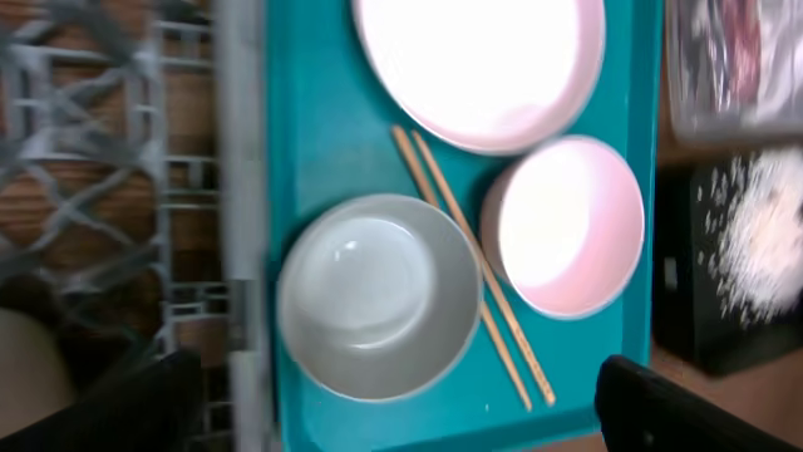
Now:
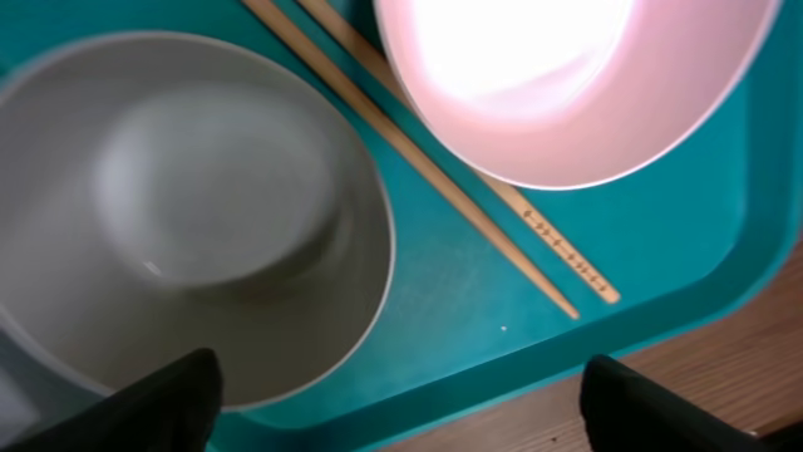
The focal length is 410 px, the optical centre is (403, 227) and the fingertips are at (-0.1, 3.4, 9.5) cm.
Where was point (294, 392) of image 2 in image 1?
[384, 400]
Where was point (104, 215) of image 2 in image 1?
[310, 274]
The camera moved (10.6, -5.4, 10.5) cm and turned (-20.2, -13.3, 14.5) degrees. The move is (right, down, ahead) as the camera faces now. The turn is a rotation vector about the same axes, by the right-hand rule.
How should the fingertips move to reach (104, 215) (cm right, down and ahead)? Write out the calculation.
Same point in image 1: (310, 274)
Lens distortion: small
With the camera's turn undone = (310, 274) rotated by (20.2, 13.3, -14.5) degrees = (402, 139)
Parallax in x = 402 - 104 = 298 px
Pixels from centre = 402 - 403 = -1 px
Depth = (focal length * move right - pixels from centre * move ahead) / parallax = (410 * 10.6 - (-1) * 10.5) / 298 = (4346 - (-10.5)) / 298 = 4356.5 / 298 = 14.6 cm
Right of the camera ~ -10.8 cm
Down from the camera ~ -0.4 cm
From the fingertips = (right, down, depth) - fingertips = (-10.8, -0.4, 14.6) - (-0.1, 3.4, 9.5) = (-10.7, -3.8, 5.1) cm
If I closed now, would that point be between the fingertips? no
